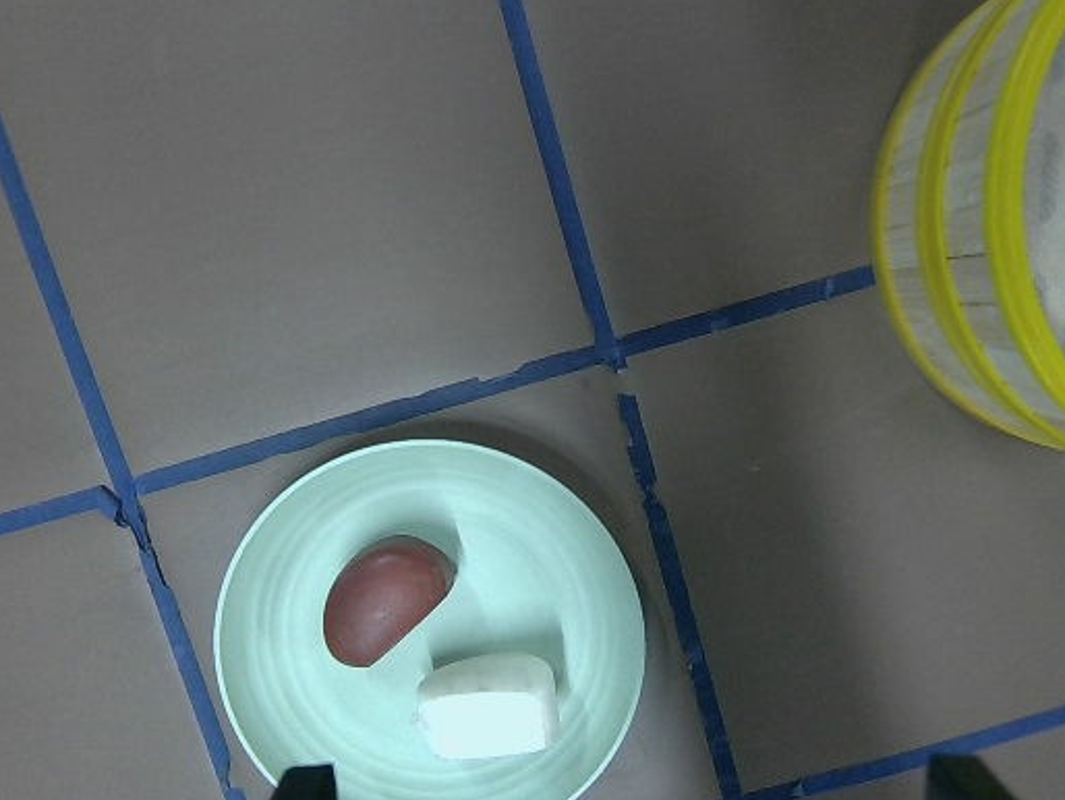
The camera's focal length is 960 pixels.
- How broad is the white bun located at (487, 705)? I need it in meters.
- Approximately 0.064 meters
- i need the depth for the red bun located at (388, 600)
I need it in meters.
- Approximately 0.425 meters
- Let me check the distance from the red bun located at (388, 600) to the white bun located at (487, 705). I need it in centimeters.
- Approximately 6.5 centimeters
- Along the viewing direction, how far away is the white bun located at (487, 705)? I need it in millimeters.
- Approximately 430 millimeters
